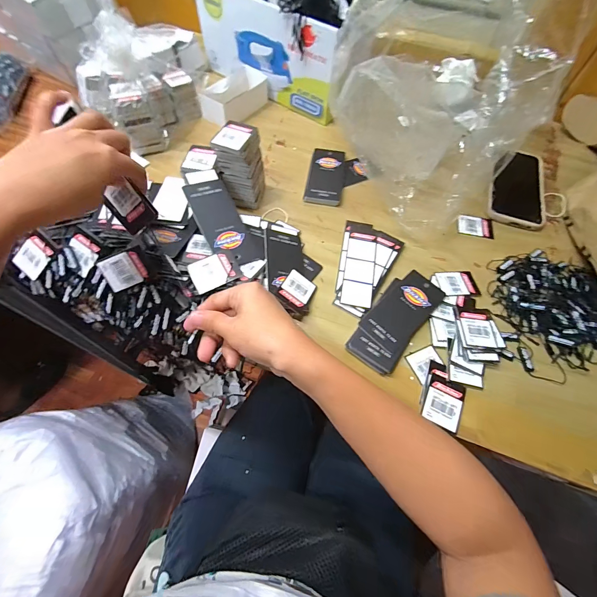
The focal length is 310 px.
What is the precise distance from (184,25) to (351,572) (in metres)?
1.03

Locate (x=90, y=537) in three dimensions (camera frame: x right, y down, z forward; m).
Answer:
(-0.390, 0.449, 0.587)

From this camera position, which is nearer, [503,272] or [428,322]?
[428,322]

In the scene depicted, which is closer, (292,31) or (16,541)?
(292,31)

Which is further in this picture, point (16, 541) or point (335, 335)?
point (16, 541)

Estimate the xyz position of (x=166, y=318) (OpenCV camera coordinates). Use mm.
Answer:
(-142, 21, 337)

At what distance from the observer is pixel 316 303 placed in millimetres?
370

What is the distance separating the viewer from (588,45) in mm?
487

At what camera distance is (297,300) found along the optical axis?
0.35 m

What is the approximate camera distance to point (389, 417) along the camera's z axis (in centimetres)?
23.1

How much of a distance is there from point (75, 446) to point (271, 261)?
2.178 feet

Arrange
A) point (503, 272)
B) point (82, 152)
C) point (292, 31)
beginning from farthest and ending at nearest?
1. point (292, 31)
2. point (503, 272)
3. point (82, 152)

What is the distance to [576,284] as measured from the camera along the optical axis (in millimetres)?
385

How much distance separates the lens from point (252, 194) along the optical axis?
40.9 cm

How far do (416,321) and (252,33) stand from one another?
0.52m

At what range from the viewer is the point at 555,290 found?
1.270 feet

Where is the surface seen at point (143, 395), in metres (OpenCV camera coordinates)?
(-0.546, 0.340, 1.101)

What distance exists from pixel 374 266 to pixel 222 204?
0.20m

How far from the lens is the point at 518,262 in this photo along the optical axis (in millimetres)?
407

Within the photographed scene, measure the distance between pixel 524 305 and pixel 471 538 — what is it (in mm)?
260

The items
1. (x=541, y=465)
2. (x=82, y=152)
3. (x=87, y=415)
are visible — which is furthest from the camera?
(x=87, y=415)

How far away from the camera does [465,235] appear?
433 mm

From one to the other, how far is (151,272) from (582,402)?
0.47m
